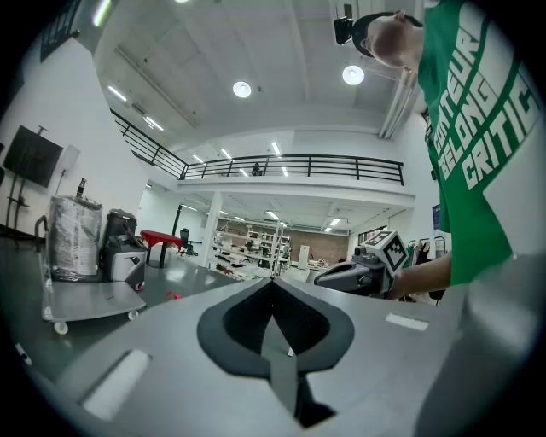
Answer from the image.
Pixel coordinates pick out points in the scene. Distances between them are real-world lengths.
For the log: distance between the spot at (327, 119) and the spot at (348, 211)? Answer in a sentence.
I'd say 3.31 m.
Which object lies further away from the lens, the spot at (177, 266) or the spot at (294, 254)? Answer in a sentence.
The spot at (294, 254) is further.
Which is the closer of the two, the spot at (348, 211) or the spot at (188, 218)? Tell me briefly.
The spot at (348, 211), by the look of it.
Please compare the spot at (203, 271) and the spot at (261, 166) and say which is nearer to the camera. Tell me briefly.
The spot at (203, 271).
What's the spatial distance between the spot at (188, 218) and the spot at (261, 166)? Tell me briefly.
Around 6.87 m.
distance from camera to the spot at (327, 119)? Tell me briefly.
About 3.41 m.
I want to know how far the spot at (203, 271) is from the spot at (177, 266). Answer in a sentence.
My estimate is 0.71 m.
